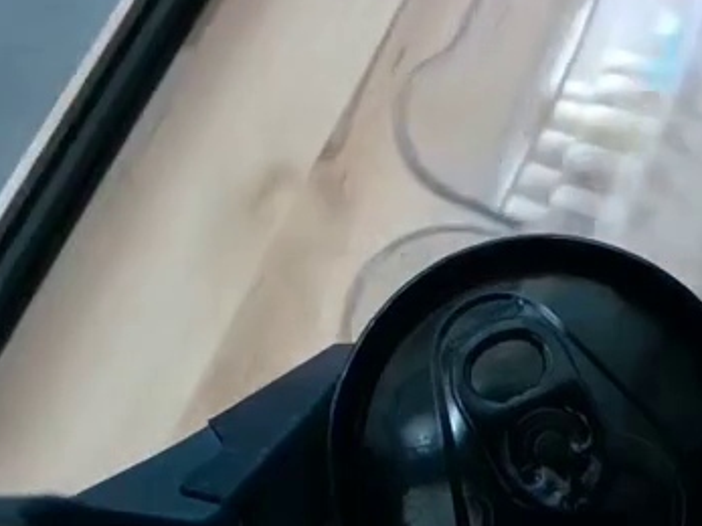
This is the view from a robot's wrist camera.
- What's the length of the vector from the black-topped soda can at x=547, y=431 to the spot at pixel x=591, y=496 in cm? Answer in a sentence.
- The estimated distance from the spot at pixel x=591, y=496 to the black-topped soda can at x=547, y=431 is 0.9 cm.
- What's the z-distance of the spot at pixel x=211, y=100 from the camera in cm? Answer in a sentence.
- Looking through the camera, the spot at pixel x=211, y=100 is about 34.2 cm away.
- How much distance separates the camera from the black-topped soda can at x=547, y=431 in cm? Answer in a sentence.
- The camera sees the black-topped soda can at x=547, y=431 at a depth of 7.7 cm.
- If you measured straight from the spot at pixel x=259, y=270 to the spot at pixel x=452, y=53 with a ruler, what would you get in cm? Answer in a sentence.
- The estimated distance from the spot at pixel x=452, y=53 to the spot at pixel x=259, y=270 is 13.7 cm.
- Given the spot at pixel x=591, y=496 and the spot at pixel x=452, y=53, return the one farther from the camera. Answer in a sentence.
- Given the spot at pixel x=591, y=496 and the spot at pixel x=452, y=53, the farther one from the lens is the spot at pixel x=452, y=53.
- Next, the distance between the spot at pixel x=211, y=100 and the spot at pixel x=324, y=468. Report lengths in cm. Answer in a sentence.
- Taking depth into account, the spot at pixel x=211, y=100 and the spot at pixel x=324, y=468 are 28.5 cm apart.
